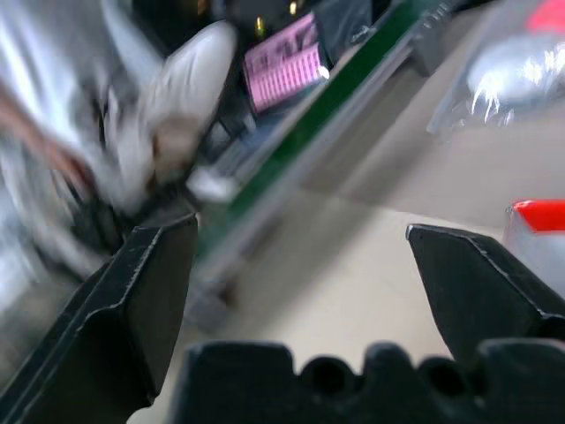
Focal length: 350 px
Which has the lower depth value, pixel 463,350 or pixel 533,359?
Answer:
It looks like pixel 533,359 is nearer.
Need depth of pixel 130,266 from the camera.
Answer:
0.066 m, roughly.
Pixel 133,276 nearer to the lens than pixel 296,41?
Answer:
yes
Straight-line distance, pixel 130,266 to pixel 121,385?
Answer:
~0.021 m
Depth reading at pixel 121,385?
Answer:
Somewhere near 0.063 m.
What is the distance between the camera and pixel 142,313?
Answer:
Estimated at 0.063 m.
